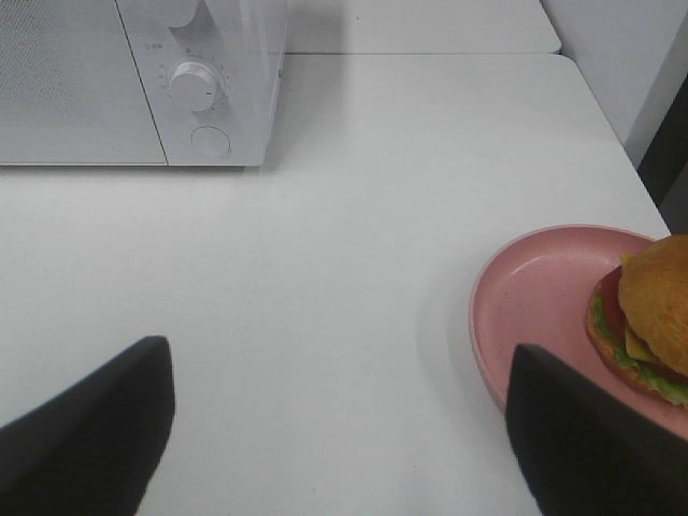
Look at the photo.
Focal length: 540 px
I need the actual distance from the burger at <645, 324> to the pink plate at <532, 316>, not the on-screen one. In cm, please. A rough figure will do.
8 centimetres
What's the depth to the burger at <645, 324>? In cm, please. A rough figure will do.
33 centimetres
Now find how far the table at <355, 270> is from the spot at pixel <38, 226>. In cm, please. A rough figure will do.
29 centimetres
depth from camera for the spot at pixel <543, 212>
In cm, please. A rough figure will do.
48 centimetres
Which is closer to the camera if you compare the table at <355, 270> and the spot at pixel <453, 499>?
The spot at pixel <453, 499>
